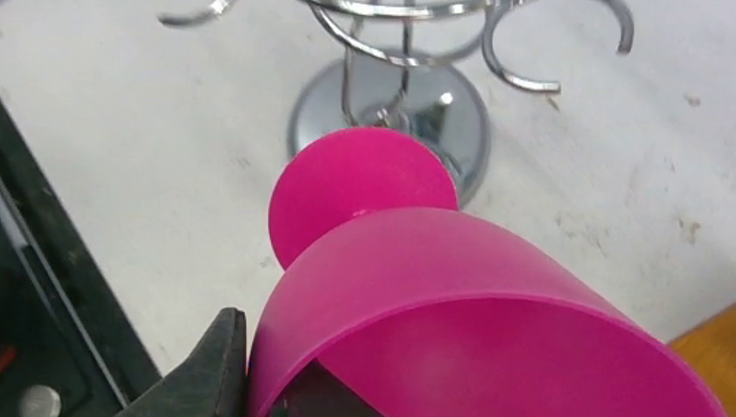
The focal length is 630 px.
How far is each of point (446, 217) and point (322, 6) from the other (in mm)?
141

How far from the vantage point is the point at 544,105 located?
492mm

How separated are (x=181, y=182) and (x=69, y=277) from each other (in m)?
0.12

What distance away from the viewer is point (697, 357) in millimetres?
405

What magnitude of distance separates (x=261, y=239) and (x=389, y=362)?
32.2cm

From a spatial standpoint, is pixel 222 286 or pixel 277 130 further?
pixel 277 130

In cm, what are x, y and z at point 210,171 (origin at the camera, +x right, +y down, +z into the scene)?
(-12.3, -2.9, 48.5)

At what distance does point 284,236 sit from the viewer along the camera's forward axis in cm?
24.3

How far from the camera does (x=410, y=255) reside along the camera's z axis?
0.371ft

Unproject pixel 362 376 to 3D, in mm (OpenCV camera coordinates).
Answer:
(-2, 40, 150)

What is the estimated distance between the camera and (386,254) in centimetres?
11.7

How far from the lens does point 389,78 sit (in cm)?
49.5

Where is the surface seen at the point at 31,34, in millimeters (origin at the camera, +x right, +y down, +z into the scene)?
(-303, -159, 538)

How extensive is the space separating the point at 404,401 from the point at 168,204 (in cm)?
36.5

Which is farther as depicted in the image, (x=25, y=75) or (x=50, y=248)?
(x=25, y=75)

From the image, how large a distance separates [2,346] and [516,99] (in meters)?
0.42

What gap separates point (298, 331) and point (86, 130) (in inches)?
18.35

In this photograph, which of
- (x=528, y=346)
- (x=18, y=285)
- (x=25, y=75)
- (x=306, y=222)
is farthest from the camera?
(x=25, y=75)

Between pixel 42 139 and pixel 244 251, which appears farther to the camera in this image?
pixel 42 139

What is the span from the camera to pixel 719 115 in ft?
1.58

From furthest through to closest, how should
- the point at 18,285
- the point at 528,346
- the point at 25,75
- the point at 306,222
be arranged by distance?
1. the point at 25,75
2. the point at 18,285
3. the point at 306,222
4. the point at 528,346

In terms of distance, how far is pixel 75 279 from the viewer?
465 mm

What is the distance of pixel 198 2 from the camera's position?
1.769ft
